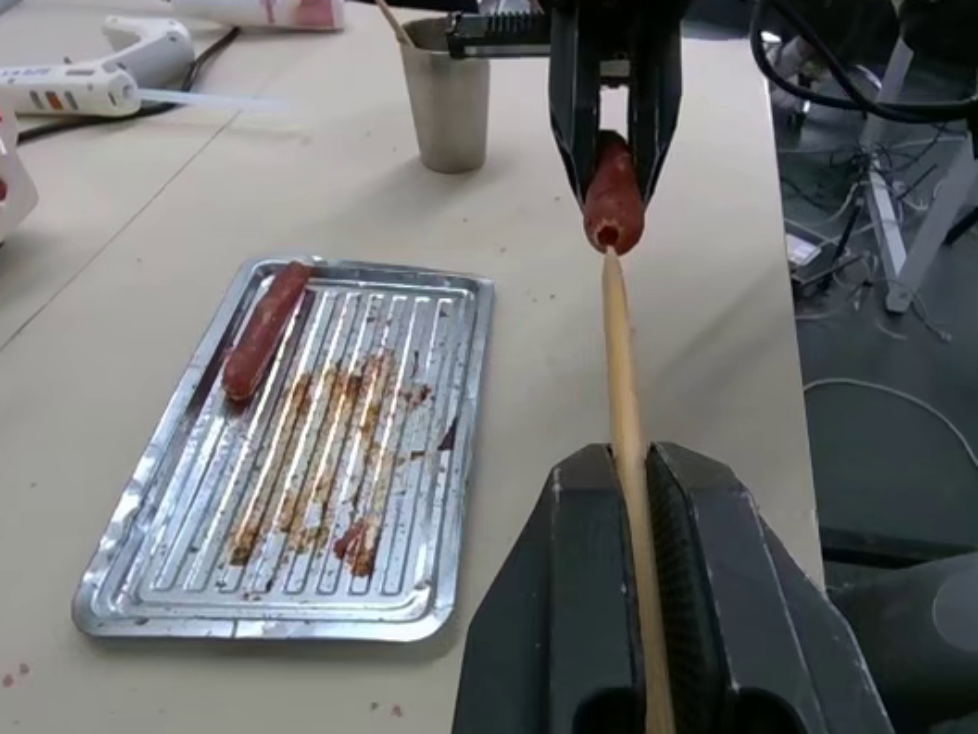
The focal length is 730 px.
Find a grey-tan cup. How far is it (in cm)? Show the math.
Position in the image: (447, 99)
Edges: (412, 101), (487, 89)
Size in pixels = √((487 − 412)² + (101 − 89)²) = 76 px
Actual size ≈ 4.9 cm
Distance = focal length × actual size / size in pixels = 730 × 4.9 / 76 = 47.1 cm
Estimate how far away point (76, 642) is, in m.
0.255
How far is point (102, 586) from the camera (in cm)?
26.8
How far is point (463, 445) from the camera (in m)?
0.318
